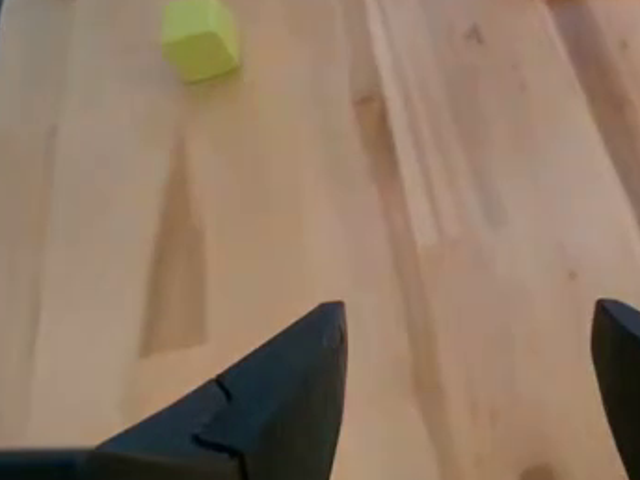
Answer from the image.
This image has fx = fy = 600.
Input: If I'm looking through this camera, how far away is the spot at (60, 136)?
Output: about 34 centimetres
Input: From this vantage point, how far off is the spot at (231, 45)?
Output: about 32 centimetres
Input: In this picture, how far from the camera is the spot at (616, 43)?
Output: about 26 centimetres
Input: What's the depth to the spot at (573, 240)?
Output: about 23 centimetres
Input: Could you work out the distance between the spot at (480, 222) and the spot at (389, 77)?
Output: about 9 centimetres
